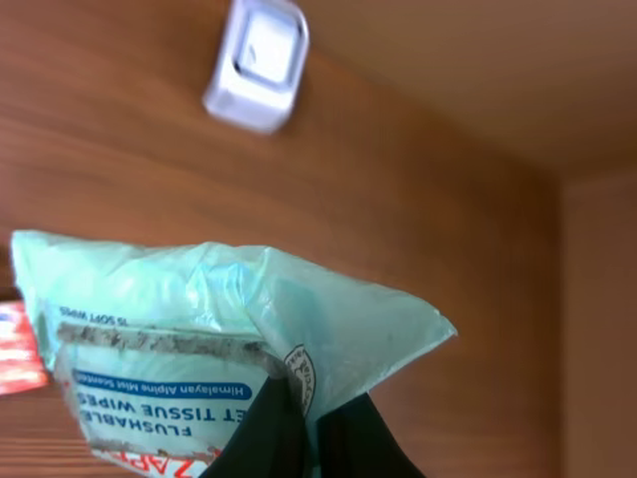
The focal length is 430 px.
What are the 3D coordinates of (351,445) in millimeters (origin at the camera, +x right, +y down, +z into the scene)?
(5, 30, 62)

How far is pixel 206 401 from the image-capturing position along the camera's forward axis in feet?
0.309

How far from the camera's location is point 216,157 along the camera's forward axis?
0.504m

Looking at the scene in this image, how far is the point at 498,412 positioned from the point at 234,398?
2.382ft

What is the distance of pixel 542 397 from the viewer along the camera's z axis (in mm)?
771

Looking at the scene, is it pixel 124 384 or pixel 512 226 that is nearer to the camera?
pixel 124 384

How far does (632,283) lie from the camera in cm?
77.4

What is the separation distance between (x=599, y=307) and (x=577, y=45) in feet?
1.651

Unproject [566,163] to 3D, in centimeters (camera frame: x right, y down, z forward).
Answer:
(47.7, -14.5, 83.0)

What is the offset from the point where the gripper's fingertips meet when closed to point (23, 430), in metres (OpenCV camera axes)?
(-0.254, 0.132, 0.271)

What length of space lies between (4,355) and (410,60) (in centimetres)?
57.9

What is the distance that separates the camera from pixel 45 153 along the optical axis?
0.409 meters

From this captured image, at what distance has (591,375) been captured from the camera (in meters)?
0.792

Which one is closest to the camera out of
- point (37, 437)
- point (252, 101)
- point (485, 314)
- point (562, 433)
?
point (37, 437)

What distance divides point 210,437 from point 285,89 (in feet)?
1.475

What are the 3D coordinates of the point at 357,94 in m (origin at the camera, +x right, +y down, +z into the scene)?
(0.058, -0.213, 0.639)

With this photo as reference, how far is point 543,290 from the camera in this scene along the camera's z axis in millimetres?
825

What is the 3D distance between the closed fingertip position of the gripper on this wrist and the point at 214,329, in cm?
2.6

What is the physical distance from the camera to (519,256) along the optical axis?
0.799 metres

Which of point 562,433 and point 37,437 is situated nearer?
point 37,437

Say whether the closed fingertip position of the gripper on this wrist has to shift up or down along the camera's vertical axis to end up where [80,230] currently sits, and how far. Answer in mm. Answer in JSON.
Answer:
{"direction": "up", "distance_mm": 42}

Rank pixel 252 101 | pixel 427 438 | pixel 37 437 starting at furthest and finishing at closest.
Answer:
pixel 427 438
pixel 252 101
pixel 37 437

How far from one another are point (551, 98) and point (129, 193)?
0.605 metres

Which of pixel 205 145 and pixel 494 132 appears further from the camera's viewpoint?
pixel 494 132

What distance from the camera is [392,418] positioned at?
58.3 cm

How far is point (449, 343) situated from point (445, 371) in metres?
0.043

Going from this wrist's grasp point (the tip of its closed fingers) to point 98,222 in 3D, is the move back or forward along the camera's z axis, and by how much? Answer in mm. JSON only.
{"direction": "forward", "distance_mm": 329}
